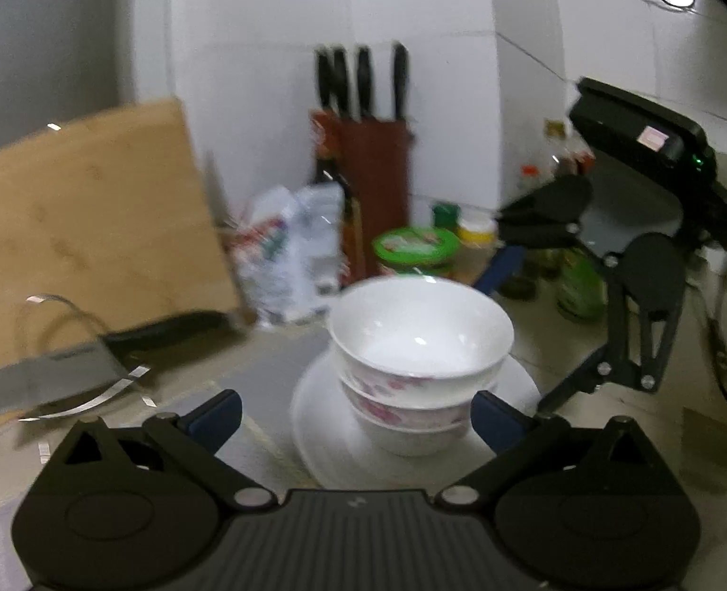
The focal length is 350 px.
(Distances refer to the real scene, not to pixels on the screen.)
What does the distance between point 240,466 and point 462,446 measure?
0.553 feet

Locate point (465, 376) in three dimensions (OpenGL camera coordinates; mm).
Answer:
(50, -39, -163)

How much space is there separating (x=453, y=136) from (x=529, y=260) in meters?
0.196

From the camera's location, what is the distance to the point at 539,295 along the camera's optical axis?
446 millimetres

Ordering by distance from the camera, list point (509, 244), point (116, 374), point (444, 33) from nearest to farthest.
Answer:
point (509, 244), point (116, 374), point (444, 33)

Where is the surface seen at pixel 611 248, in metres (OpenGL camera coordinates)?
(0.145, 0.029, -0.168)

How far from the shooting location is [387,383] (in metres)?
0.167

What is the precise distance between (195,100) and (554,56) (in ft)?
2.102

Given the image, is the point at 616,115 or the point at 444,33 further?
the point at 444,33

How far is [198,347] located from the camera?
15.11 inches

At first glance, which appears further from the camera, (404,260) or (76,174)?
(404,260)

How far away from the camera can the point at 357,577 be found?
0.036 meters

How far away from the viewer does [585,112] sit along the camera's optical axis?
15.3cm

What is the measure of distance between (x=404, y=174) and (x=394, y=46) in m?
0.190

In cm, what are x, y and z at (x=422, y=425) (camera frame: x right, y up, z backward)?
(3.2, -6.9, -17.7)

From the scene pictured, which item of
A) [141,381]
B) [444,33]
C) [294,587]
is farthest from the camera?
[444,33]

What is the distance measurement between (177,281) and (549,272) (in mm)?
488

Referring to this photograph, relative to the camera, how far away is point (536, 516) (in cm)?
4.5

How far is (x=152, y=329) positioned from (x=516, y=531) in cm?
32.6

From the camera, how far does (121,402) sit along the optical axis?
0.975 ft

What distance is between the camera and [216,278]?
347 mm

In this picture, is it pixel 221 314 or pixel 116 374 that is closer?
pixel 116 374

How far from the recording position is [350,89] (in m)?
0.451
